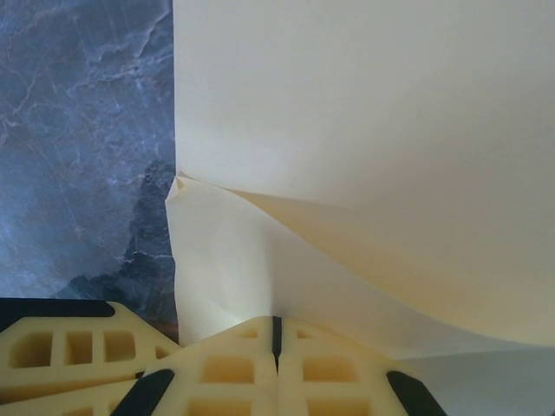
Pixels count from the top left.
[request] Does the spot at 152,75 lie beyond 5 centimetres of the camera?
[reply] yes
[request] Does the spot at 308,202 lie beyond 18 centimetres of the camera?
[reply] no
[request] Does the spot at 46,250 lie beyond 10 centimetres of the camera?
[reply] yes
